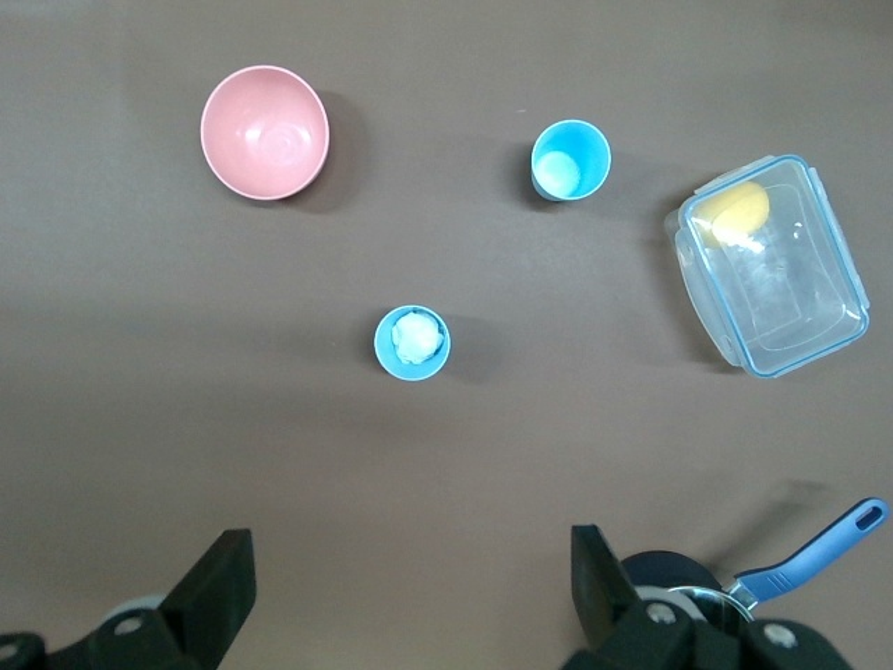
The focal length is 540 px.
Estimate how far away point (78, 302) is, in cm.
63.6
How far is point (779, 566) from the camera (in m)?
0.554
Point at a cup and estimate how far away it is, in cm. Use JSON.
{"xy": [572, 152], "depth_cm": 58.0}
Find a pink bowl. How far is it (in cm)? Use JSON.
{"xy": [265, 122], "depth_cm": 59.1}
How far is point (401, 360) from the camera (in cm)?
60.8
